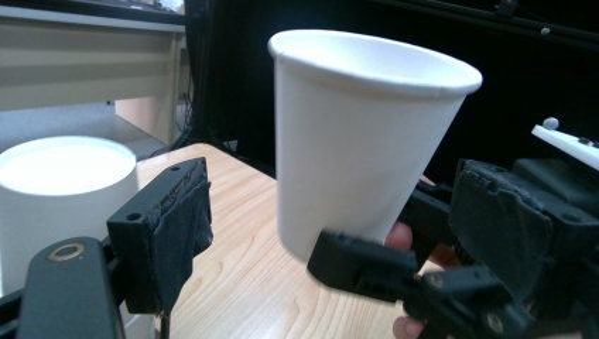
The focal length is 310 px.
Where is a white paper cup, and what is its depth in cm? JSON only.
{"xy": [370, 91], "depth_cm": 9.2}
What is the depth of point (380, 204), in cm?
11.9
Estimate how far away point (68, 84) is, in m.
1.318
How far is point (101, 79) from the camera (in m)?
1.422
